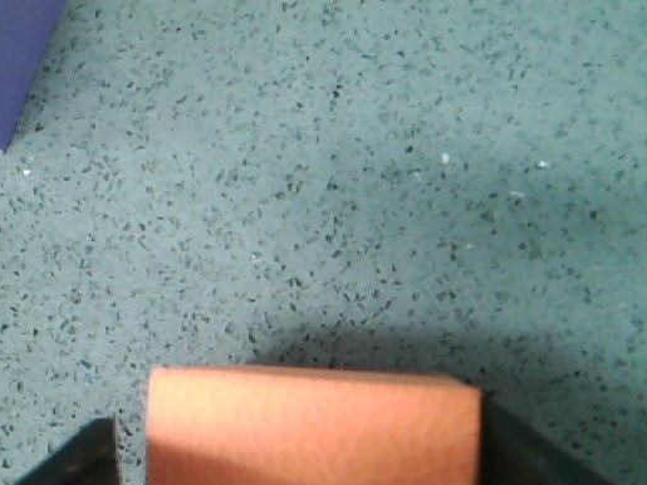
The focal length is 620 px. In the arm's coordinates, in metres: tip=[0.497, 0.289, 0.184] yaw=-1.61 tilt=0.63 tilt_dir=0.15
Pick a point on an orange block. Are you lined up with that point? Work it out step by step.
Orange block: at (304, 484)
Spot straight below the gripper: (298, 456)
Gap right in the image ≈ 0.002 m
Gap up in the image ≈ -0.005 m
Image right, in the arm's axes = (cos(yaw), sin(yaw)) = (cos(-1.61), sin(-1.61)) = (-0.039, -0.999)
Image up, in the arm's axes = (-sin(yaw), cos(yaw)) = (0.999, -0.039)
Move = gap right × image right + gap up × image up = 0.002 × (-0.039, -0.999) + (-0.005) × (0.999, -0.039) = (-0.005, -0.002) m
New position = tip + move = (0.497, 0.289) + (-0.005, -0.002) = (0.492, 0.287) m
Distance to move = √((-0.005)² + (-0.002)²) = 0.005 m
Lined up (within 0.02 m)? 0.005 < 0.02, so yes
